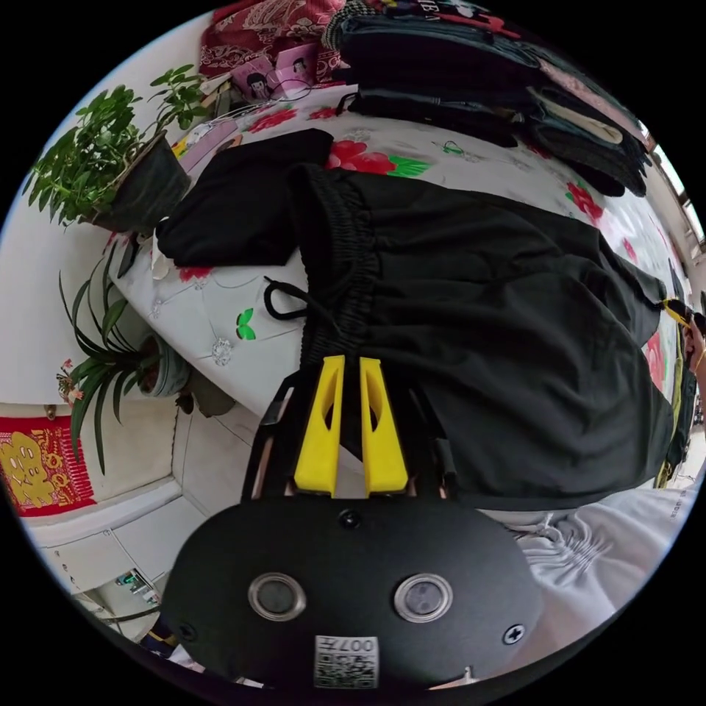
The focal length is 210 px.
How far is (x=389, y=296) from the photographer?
0.577 feet

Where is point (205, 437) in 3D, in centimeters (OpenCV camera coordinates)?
(-106.0, 55.7, 116.5)

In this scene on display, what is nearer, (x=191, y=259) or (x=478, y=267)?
(x=478, y=267)

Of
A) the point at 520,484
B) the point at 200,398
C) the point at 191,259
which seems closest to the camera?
the point at 520,484

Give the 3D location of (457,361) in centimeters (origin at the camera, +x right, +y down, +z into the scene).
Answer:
(8.8, 0.2, 16.7)

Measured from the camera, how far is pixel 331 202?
0.526ft

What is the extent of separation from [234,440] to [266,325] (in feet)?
4.096

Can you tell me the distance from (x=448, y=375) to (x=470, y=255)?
12.5cm

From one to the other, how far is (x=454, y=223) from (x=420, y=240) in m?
0.045

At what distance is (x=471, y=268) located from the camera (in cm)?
17.6

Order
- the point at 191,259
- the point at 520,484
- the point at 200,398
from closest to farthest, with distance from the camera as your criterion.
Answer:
the point at 520,484, the point at 191,259, the point at 200,398

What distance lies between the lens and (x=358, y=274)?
176 mm

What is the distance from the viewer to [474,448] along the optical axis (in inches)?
5.99

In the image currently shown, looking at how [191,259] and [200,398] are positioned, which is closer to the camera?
[191,259]

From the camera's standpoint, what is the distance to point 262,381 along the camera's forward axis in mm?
207

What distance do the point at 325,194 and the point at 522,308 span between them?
0.706ft

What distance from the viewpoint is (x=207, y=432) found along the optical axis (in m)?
1.162

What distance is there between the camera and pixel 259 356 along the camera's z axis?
0.208m

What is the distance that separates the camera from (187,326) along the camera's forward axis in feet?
0.750

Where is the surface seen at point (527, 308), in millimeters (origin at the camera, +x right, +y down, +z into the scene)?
(165, -48, 154)

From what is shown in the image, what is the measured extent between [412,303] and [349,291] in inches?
2.23

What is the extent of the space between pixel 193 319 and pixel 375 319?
24.4cm
